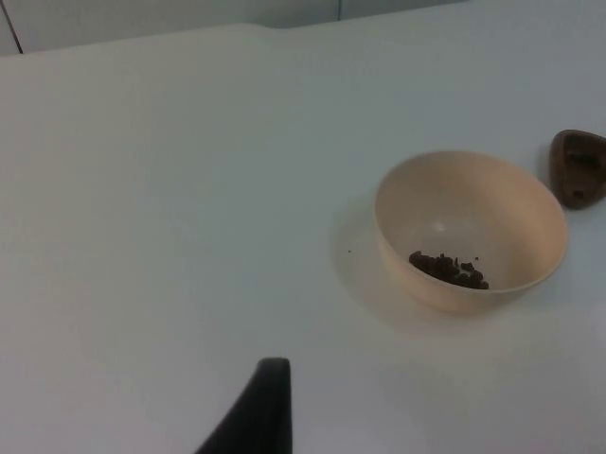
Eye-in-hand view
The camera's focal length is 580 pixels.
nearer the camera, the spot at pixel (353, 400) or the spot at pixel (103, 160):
The spot at pixel (353, 400)
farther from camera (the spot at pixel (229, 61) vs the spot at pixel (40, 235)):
The spot at pixel (229, 61)
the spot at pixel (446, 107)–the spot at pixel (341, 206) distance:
19.7 centimetres
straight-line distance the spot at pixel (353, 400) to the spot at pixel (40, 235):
30.1 centimetres
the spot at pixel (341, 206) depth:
54.0 centimetres
